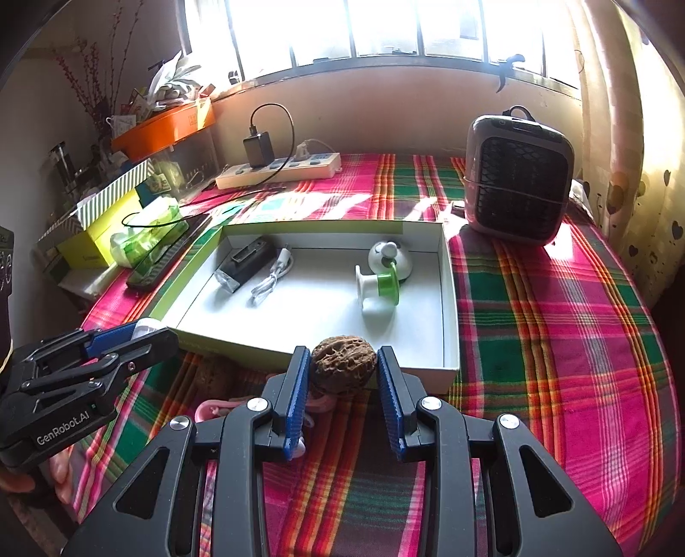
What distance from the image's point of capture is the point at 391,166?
430 millimetres

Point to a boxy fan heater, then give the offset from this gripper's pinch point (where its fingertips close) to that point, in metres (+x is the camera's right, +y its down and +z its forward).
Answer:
(518, 181), offset (0.167, -0.137, 0.064)

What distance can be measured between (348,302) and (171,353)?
14.0 centimetres

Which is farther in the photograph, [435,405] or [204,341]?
[204,341]

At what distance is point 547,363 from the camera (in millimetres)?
147

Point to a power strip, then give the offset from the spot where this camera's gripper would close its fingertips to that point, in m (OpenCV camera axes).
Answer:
(278, 169), offset (-0.111, -0.246, 0.300)

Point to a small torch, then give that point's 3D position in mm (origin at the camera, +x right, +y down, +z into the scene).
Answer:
[244,267], at (-92, -19, 243)

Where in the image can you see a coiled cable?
(272,280)

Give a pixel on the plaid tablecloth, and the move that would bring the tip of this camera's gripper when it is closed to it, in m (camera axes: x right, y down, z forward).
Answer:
(556, 342), offset (0.172, 0.008, 0.026)

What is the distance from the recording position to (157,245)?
33.6cm

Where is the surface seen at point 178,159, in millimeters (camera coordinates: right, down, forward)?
(-369, -294, 468)

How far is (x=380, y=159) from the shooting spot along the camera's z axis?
465 millimetres

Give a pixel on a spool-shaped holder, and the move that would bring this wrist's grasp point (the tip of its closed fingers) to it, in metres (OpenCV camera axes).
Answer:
(378, 289), offset (0.027, -0.035, 0.064)

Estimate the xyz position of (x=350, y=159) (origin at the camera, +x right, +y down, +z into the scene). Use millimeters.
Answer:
(21, -255, 481)

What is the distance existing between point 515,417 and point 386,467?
9.2 cm

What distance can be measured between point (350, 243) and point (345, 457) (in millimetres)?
191

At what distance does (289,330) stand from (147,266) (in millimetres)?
264

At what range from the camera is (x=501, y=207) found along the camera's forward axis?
21.9 cm

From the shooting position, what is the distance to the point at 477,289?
20.8cm

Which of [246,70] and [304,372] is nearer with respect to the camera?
[304,372]

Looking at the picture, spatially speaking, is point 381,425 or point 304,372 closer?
point 304,372

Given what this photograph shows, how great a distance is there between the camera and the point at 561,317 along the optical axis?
0.556ft

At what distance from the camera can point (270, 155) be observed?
457 mm
